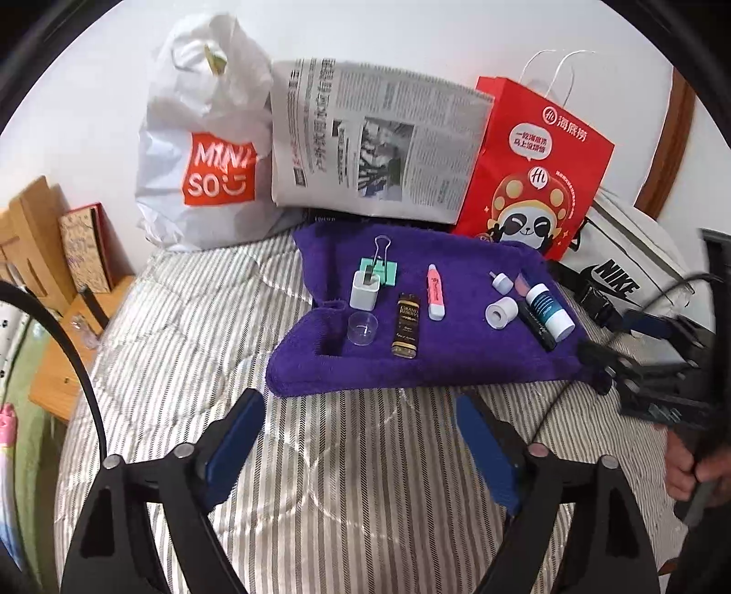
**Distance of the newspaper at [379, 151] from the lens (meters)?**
About 0.296 metres.

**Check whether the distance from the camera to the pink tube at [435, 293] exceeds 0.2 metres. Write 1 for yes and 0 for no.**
1

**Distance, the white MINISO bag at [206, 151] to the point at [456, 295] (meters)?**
About 0.331 metres.

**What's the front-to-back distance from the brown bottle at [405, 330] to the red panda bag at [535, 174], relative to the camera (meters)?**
About 0.040 metres.

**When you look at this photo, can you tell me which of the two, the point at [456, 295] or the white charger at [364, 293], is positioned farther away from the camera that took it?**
The point at [456, 295].

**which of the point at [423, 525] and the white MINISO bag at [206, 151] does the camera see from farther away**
The white MINISO bag at [206, 151].

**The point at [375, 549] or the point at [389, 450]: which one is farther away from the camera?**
The point at [389, 450].

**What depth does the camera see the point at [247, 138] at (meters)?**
About 0.211 metres.

